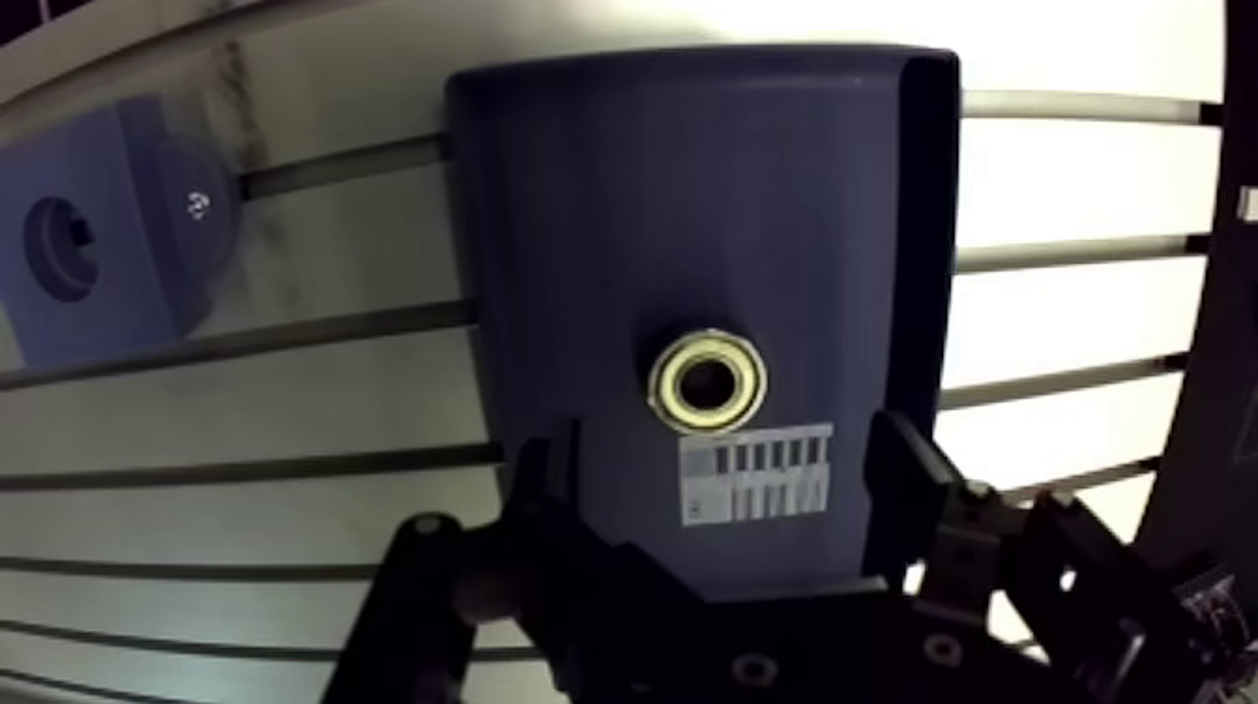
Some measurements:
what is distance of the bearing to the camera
8.3 inches

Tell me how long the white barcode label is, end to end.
2.0 inches

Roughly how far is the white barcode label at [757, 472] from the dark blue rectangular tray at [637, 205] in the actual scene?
3.8 inches

